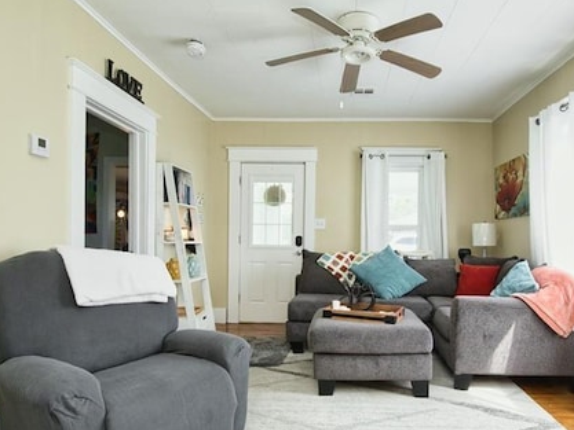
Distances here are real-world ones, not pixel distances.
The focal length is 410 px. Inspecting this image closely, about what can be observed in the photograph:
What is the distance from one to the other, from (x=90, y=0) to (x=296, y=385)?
9.39ft

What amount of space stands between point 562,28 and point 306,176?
3.03 meters

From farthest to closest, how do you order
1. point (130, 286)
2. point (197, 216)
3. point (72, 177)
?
point (197, 216), point (72, 177), point (130, 286)

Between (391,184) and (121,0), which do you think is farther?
(391,184)

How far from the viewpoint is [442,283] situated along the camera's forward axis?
4098mm

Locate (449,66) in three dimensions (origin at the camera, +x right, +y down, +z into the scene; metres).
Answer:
(1.40, -1.26, 3.43)

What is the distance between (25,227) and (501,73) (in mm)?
3753

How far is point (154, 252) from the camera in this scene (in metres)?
3.68

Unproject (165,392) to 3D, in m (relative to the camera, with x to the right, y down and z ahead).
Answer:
(-0.49, 0.74, 1.70)

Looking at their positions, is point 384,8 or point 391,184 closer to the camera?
point 384,8

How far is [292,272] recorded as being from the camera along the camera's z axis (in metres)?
5.08

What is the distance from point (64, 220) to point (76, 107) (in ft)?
2.32

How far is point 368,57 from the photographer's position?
2.84 meters

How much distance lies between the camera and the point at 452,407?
235 cm

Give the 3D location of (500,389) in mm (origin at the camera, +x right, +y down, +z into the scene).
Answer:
(1492, 1221, 2607)

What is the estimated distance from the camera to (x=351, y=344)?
2596mm

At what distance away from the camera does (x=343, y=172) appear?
5.06 m

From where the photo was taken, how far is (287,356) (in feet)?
11.7

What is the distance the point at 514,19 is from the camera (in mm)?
2657

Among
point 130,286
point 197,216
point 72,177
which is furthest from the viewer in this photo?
point 197,216

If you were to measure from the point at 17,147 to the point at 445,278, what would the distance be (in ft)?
12.1

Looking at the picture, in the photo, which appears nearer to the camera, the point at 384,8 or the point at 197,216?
the point at 384,8

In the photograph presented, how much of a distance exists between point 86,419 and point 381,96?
3.79 m
